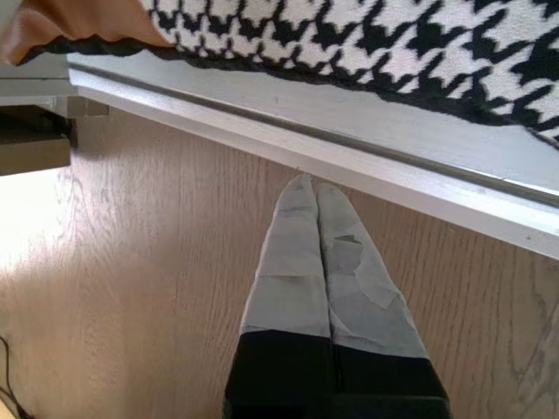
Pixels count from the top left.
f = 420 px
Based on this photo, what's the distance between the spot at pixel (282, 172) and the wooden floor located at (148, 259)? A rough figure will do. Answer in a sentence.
A string stretched from the spot at pixel (282, 172) to the wooden floor located at (148, 259) would measure 28 centimetres.
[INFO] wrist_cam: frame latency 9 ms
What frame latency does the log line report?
The log line reports a frame latency of 9 ms.
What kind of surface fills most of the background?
It is a light brown wooden surface with visible grain.
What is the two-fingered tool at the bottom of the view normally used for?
Gripping and picking up objects
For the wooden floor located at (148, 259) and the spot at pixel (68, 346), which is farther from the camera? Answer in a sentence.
Depth comparison of the wooden floor located at (148, 259) and the spot at pixel (68, 346): the farther is the spot at pixel (68, 346).
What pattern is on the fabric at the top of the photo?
The fabric has a black and white houndstooth pattern.
